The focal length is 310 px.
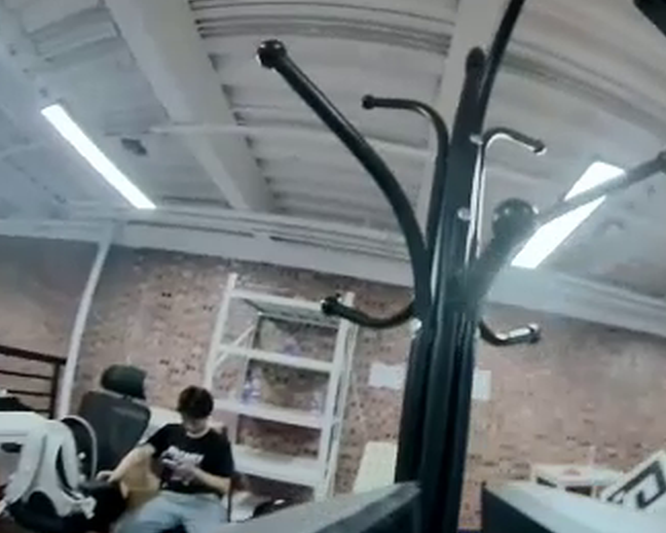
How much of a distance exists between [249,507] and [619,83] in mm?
3532

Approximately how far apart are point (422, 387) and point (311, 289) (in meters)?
2.715

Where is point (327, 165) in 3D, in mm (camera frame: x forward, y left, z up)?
(2452, 57, 766)

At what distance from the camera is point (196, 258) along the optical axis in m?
3.191

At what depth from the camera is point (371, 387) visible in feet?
8.059

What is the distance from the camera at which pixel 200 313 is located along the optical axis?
9.662ft

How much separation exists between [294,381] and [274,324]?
53.3 cm

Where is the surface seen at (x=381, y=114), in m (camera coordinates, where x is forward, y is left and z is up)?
(1.873, -0.250, 0.934)

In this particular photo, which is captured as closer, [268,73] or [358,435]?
[268,73]

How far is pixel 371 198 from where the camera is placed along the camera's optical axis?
105.54 inches

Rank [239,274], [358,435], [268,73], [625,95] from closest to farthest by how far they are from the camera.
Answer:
1. [625,95]
2. [268,73]
3. [358,435]
4. [239,274]

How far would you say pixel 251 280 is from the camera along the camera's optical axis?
3.015 m

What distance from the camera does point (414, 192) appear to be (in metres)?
2.424

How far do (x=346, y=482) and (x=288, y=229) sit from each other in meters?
2.144

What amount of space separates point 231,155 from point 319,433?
7.069 feet

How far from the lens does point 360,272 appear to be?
9.424 feet

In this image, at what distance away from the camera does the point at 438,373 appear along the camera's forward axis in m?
0.210

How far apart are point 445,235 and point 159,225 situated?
3.673m

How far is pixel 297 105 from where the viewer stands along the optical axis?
6.559 feet

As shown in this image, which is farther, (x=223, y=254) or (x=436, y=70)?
(x=223, y=254)

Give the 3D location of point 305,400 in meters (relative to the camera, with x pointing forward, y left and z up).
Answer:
(2.470, 0.270, -1.081)

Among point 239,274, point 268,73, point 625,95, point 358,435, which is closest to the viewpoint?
point 625,95

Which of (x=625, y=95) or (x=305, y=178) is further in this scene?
(x=305, y=178)
